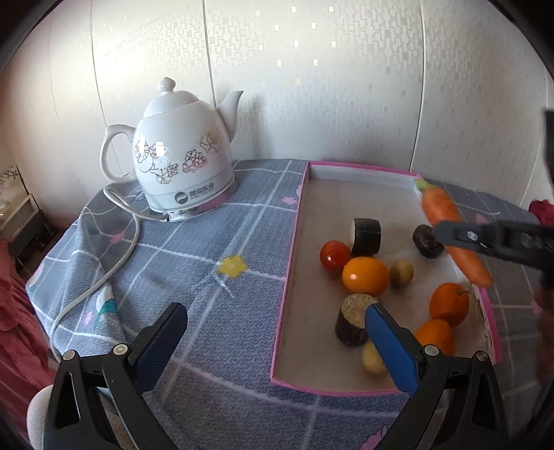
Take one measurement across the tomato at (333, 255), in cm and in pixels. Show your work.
Physical span ≈ 2.8 cm
Opposite edges: (324, 268), (343, 243)
Span in the image = √((343 - 324)² + (268 - 243)²) = 31 px
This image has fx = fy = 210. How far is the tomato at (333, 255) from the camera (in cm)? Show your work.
Depth = focal length · physical span / span in the image = 210 · 2.8 / 31 = 19.0 cm
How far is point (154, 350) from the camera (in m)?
0.07
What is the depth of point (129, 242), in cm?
24.6
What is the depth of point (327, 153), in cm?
37.4
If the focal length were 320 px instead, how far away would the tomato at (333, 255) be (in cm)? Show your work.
Depth = focal length · physical span / span in the image = 320 · 2.8 / 31 = 28.9 cm
